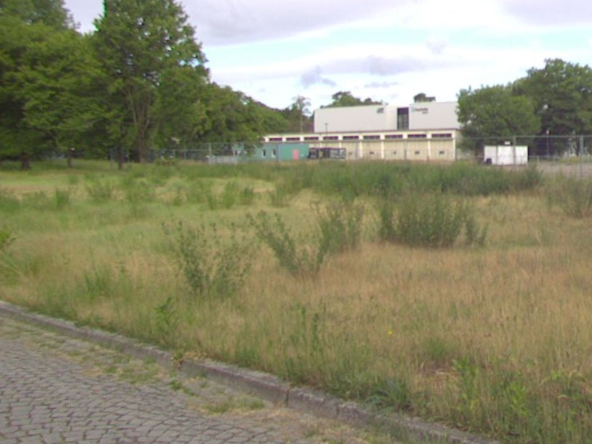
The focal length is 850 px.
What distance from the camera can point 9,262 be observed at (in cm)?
1149

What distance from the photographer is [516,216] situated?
1694 cm

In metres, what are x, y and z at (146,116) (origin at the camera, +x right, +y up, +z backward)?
(-9.76, 7.03, -60.44)

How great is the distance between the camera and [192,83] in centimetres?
5676

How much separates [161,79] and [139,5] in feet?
21.3

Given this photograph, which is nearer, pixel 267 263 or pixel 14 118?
pixel 267 263

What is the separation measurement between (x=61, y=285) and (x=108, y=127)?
4702 cm

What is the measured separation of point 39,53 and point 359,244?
2218 inches

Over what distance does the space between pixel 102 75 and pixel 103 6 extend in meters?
4.64

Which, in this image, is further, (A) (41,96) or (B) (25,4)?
(B) (25,4)

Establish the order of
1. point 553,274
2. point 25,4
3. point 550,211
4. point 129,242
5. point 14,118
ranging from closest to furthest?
point 553,274, point 129,242, point 550,211, point 14,118, point 25,4

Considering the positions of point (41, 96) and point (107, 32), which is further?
point (41, 96)

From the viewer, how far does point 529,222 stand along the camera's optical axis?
16341 millimetres

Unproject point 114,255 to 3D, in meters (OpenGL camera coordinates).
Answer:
(-2.38, -0.40, -12.51)

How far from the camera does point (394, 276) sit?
991cm

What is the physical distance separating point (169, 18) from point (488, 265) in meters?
49.4

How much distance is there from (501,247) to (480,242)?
38cm

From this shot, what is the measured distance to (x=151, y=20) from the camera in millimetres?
54470

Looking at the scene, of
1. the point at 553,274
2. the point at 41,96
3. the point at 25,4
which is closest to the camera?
the point at 553,274

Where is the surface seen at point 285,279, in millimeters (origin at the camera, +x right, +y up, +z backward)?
(-82, -654, -10472)

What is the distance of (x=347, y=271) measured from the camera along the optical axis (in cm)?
1066

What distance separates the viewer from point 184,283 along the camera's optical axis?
10455 mm

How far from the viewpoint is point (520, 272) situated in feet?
31.8
